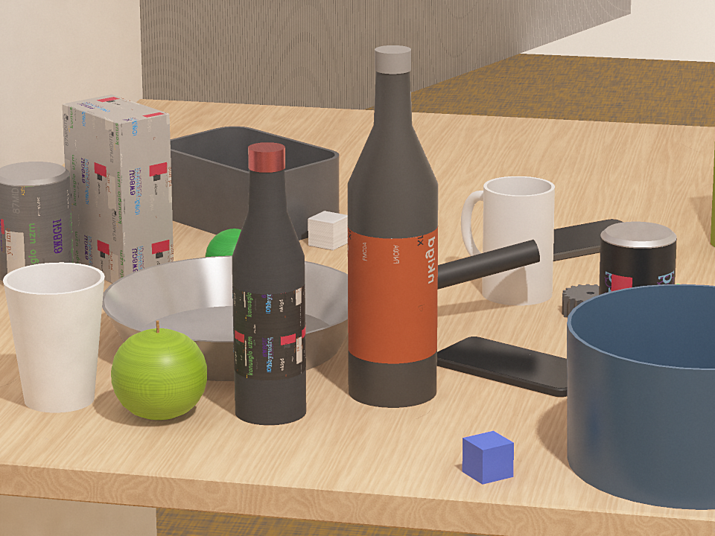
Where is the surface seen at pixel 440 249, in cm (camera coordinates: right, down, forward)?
(8.4, -1.9, 246.6)

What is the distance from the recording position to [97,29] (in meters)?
2.868

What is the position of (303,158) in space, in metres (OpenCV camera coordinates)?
(-0.057, -0.115, 2.567)

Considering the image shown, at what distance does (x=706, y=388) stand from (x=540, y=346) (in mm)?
390

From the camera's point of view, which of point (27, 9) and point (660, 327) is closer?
point (660, 327)

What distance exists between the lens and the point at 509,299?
2.299 metres

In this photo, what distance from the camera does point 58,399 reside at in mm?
2038

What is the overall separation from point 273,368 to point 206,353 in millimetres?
108

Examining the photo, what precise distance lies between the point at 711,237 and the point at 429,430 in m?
0.581

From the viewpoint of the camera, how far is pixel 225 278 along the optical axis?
2.294 metres

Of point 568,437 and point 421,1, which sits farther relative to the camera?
point 421,1

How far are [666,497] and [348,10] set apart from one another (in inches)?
163.82

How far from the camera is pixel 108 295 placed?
2201 mm

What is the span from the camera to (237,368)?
201.5cm

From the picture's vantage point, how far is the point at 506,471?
1.905 m

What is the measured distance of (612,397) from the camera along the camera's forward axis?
1849 mm

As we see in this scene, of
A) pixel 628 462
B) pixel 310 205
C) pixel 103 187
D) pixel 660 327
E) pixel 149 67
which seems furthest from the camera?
pixel 149 67
